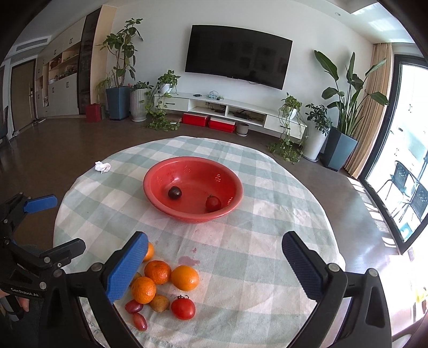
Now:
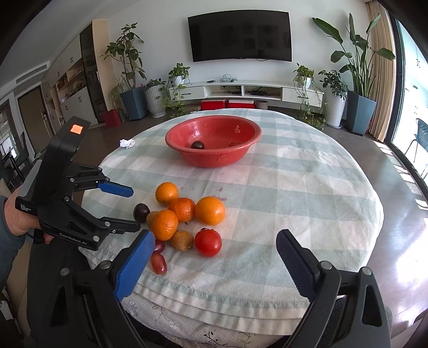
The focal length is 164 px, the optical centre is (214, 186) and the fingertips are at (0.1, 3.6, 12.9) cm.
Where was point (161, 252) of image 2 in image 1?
[140, 310]
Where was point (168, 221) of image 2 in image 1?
[147, 291]
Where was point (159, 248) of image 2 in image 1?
[138, 308]
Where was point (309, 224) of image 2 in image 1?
[273, 292]
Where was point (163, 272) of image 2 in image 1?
[144, 329]
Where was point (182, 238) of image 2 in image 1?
[160, 304]
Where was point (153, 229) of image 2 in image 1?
[133, 295]
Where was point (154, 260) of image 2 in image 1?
[135, 320]
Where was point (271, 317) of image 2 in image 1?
out of view
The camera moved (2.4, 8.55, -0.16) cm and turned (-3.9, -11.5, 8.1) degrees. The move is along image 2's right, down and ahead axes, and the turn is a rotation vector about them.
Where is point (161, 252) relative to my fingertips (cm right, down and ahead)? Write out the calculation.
Match in image 1: (140, 310)
Lens distortion: too large to triangulate
Depth ≈ 18.5 cm
Right of the camera ≈ -6.6 cm
Down from the camera ≈ 8.2 cm
From the fingertips = (right, down, depth) - fingertips = (-6.6, 8.2, 18.5) - (0.1, 3.6, 12.9) = (-6.7, 4.6, 5.6) cm
Between the fingers? no
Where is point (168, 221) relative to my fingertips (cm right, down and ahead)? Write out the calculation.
Match in image 1: (147, 291)
Lens distortion: too large to triangulate
Depth ≈ 18.2 cm
Right of the camera ≈ -5.3 cm
Down from the camera ≈ 4.1 cm
From the fingertips = (right, down, depth) - fingertips = (-5.3, 4.1, 18.2) - (0.1, 3.6, 12.9) = (-5.4, 0.5, 5.3) cm
Between the fingers? no
